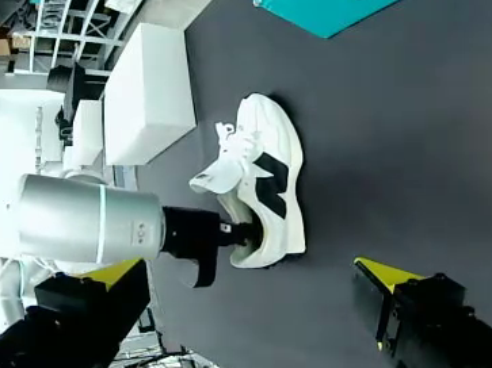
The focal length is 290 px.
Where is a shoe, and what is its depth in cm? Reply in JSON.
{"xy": [252, 175], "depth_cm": 43.0}
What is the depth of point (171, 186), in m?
0.812
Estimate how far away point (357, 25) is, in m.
0.377
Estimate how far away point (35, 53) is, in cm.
376.2
